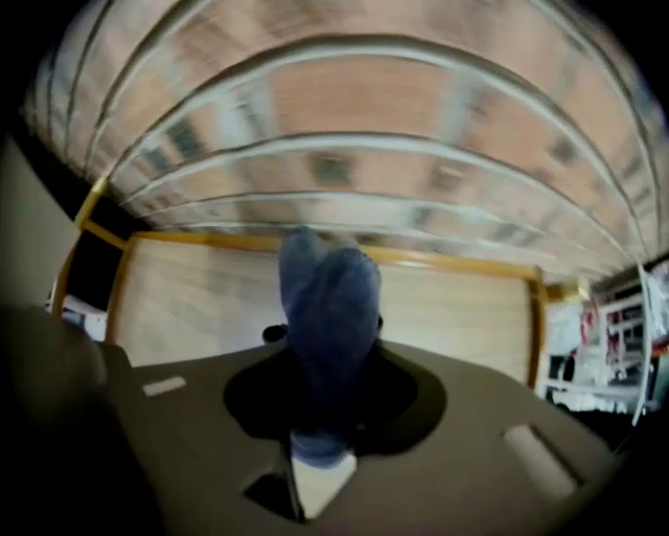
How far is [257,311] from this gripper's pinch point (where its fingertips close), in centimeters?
5.5

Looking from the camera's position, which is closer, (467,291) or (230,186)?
(467,291)

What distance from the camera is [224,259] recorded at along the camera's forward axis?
0.416 ft

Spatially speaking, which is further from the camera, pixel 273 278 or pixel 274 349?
pixel 273 278

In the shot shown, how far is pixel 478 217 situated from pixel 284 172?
0.201 metres

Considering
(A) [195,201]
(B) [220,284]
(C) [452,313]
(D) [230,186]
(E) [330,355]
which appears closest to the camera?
(E) [330,355]

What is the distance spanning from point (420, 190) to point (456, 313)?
0.348ft

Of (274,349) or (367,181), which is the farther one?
(367,181)

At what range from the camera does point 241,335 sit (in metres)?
0.102

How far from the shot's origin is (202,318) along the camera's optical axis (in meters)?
0.108

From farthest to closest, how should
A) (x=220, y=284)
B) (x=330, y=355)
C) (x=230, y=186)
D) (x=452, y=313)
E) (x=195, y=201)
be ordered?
1. (x=195, y=201)
2. (x=230, y=186)
3. (x=220, y=284)
4. (x=452, y=313)
5. (x=330, y=355)

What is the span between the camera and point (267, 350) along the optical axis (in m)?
0.068

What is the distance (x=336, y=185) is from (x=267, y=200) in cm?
8.6

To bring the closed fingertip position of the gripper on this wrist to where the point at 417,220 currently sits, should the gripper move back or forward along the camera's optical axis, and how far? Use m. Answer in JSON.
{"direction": "forward", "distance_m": 0.054}

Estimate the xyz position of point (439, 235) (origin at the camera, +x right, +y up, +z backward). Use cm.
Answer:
(12.9, 3.6, -17.4)

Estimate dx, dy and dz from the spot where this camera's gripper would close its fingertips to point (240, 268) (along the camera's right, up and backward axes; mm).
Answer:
(-74, 49, -16)

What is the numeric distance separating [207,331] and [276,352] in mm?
87

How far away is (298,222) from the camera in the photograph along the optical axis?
20.1cm

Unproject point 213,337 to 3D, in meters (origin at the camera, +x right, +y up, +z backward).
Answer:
(-0.099, -0.059, -0.102)

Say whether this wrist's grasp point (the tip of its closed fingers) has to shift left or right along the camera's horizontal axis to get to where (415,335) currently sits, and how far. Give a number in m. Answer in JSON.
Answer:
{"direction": "right", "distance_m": 0.061}

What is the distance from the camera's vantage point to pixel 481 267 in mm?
99

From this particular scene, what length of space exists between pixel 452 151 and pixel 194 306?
0.798ft

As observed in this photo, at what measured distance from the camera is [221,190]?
155 millimetres

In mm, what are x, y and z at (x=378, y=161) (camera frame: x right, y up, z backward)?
(33, 79, -107)

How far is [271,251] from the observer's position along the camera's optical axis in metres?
0.124

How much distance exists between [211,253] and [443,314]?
206mm

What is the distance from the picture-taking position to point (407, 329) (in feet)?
0.319
